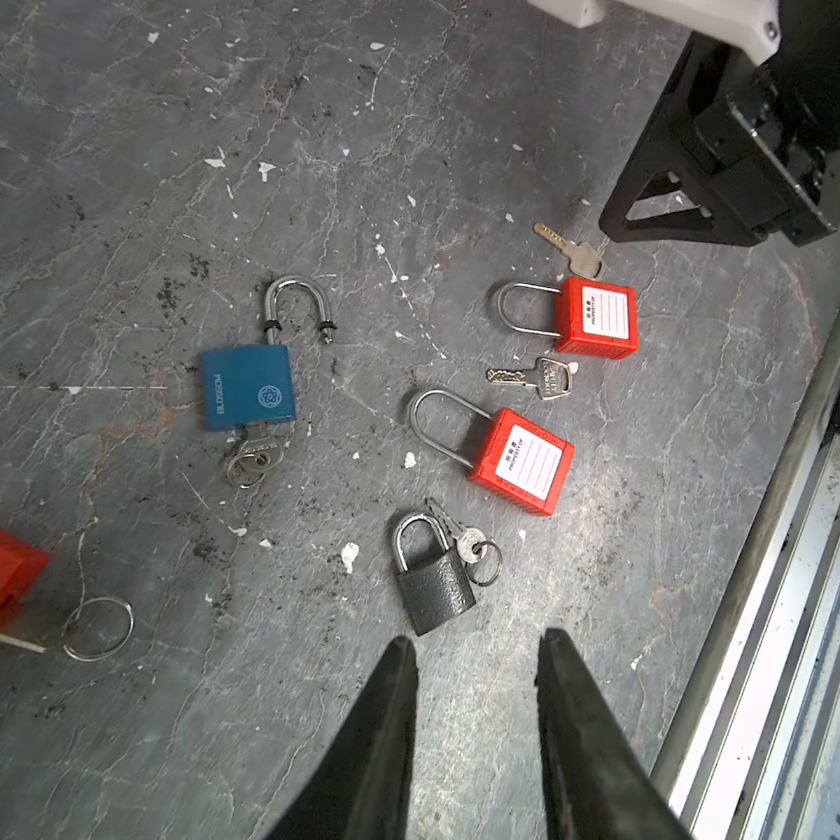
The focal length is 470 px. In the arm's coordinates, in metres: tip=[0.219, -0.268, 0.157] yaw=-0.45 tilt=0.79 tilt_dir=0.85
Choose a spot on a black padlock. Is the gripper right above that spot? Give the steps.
Black padlock: at (432, 582)
Spot straight below the gripper: (393, 598)
Error right in the picture ≈ 0.016 m
Error up in the picture ≈ 0.008 m
Picture right, in the arm's axes = (cos(yaw), sin(yaw)) = (cos(-0.45), sin(-0.45)) = (0.900, -0.435)
Picture up, in the arm's axes = (-sin(yaw), cos(yaw)) = (0.435, 0.900)
Move = error right * picture right + error up * picture up = 0.016 * (0.900, -0.435) + 0.008 * (0.435, 0.900) = (0.018, 0.000) m
Target = tip + move = (0.219, -0.268) + (0.018, 0.000) = (0.237, -0.268) m
Length of the move = sqrt(0.018^2 + 0.000^2) = 0.018 m
Lined up (within 0.02 m)? 0.018 < 0.02, so yes
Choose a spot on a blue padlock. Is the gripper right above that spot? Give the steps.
Blue padlock: at (247, 386)
Spot straight below the gripper: (393, 598)
Error right in the picture ≈ -0.074 m
Error up in the picture ≈ 0.090 m
Picture right, in the arm's axes = (cos(yaw), sin(yaw)) = (cos(-0.45), sin(-0.45)) = (0.900, -0.435)
Picture up, in the arm's axes = (-sin(yaw), cos(yaw)) = (0.435, 0.900)
Move = error right * picture right + error up * picture up = -0.074 * (0.900, -0.435) + 0.090 * (0.435, 0.900) = (-0.027, 0.113) m
Target = tip + move = (0.219, -0.268) + (-0.027, 0.113) = (0.192, -0.155) m
Length of the move = sqrt((-0.027)^2 + 0.113^2) = 0.116 m
Lined up (within 0.02 m)? 0.116 >= 0.02, so no
